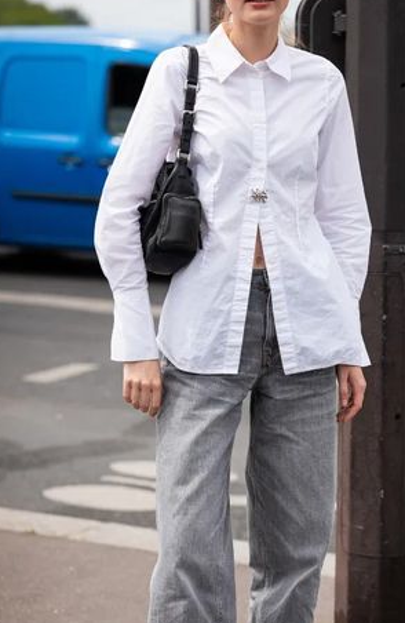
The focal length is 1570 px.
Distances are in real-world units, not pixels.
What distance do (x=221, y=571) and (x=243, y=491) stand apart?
3.34 meters

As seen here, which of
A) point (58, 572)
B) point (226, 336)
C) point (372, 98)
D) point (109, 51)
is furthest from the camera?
point (109, 51)

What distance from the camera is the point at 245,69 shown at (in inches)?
130

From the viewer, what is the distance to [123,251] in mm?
3257

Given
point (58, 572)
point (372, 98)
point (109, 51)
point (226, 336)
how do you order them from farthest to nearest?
point (109, 51) → point (58, 572) → point (372, 98) → point (226, 336)

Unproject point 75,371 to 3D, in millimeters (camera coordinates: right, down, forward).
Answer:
(-740, 348, 9138)

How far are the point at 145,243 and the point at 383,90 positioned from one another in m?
1.02

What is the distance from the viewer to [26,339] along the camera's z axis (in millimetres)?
10218

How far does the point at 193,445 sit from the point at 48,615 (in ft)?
5.57

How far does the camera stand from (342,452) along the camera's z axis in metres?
4.20

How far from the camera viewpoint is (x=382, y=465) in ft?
13.5

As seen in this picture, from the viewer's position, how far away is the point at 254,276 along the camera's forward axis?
3280 millimetres

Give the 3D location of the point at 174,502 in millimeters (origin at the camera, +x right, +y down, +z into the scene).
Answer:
(-59, 398, 3270)

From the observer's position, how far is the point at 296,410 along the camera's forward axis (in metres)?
3.35

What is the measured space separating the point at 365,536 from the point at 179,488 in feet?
3.35

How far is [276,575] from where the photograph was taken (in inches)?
136

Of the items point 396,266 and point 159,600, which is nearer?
point 159,600

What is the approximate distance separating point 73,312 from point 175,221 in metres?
8.19

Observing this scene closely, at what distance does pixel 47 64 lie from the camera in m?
12.9

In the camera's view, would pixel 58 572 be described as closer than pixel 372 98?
No

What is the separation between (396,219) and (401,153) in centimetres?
17

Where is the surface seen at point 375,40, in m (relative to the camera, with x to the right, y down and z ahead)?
(0.44, -0.69, 4.00)

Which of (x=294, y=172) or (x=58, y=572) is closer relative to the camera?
(x=294, y=172)
